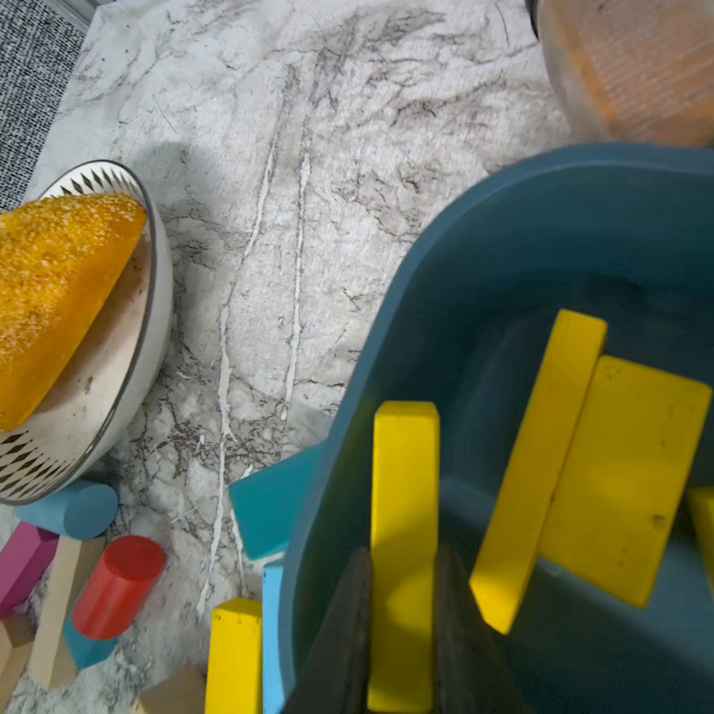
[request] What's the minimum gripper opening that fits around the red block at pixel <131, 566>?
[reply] 1.1 inches
